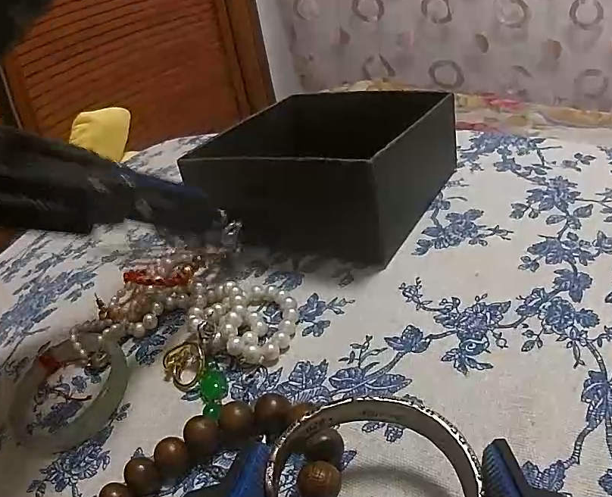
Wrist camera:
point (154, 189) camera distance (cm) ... 18.5
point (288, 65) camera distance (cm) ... 235.6
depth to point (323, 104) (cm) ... 34.1
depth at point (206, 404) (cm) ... 17.4
